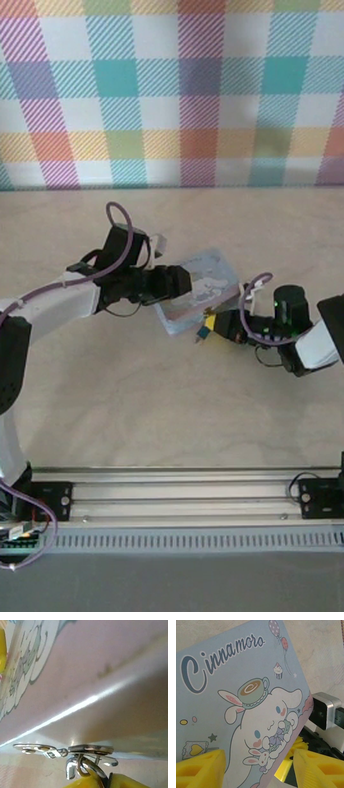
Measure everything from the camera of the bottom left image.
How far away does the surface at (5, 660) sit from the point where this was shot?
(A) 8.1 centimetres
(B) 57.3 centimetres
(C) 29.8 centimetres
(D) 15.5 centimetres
D
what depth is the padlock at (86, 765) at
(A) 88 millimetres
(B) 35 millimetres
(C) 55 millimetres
A
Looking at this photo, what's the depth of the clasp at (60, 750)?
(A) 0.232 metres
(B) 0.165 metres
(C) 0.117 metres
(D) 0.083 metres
D
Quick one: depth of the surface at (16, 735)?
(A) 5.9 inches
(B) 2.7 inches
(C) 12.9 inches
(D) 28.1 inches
B
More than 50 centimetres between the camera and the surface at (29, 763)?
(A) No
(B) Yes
A
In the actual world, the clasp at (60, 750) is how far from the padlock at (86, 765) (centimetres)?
1.3 centimetres.
